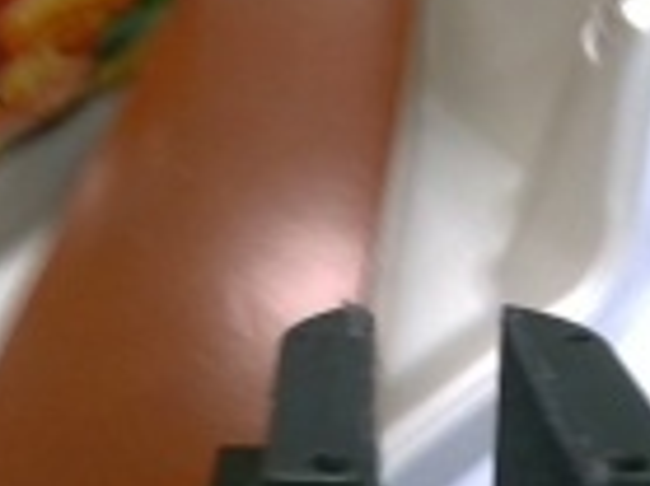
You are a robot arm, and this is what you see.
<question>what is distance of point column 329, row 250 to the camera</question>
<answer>Approximately 15 cm</answer>
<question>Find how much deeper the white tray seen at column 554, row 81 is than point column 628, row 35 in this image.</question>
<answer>Approximately 5 cm</answer>
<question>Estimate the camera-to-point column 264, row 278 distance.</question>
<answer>Approximately 15 cm</answer>
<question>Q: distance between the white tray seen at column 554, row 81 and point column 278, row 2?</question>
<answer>Approximately 7 cm</answer>
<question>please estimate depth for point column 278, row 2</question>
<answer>Approximately 21 cm</answer>
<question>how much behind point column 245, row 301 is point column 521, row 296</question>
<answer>Approximately 9 cm</answer>
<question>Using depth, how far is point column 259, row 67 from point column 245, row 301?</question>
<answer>Approximately 6 cm</answer>
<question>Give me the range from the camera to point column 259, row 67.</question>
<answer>Approximately 19 cm</answer>
